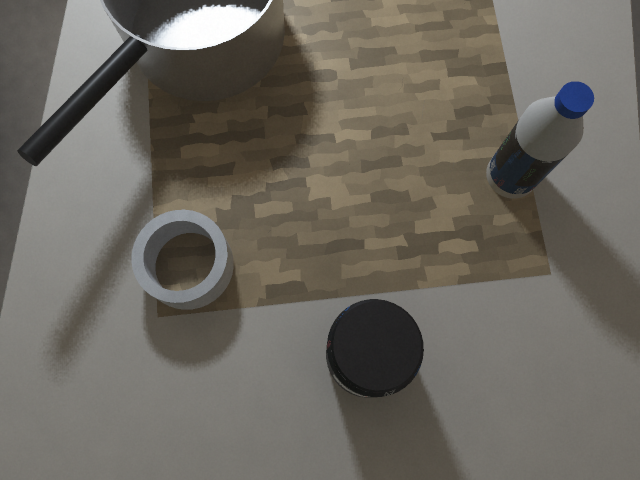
How much distance separates the camera from the spot at x=206, y=221 (inches)? 25.4 inches
How distant is the spot at x=225, y=252 from the bottle located at x=539, y=141 (inches)? 13.0 inches
Can you estimate how far the spot at x=475, y=18 is from the jar located at x=374, y=349 (inches)? 18.3 inches
Please report the distance between the lens and the jar located at x=374, y=349. Report lengths in inches. 21.1 inches
Could you estimate how far the bottle located at x=539, y=141 is from the camera (inches)? 22.4 inches
What's the camera's distance to the spot at x=564, y=87 (inches)? 20.8 inches
From where this photo was taken, how far away is the spot at x=469, y=49 (inches)? 29.6 inches
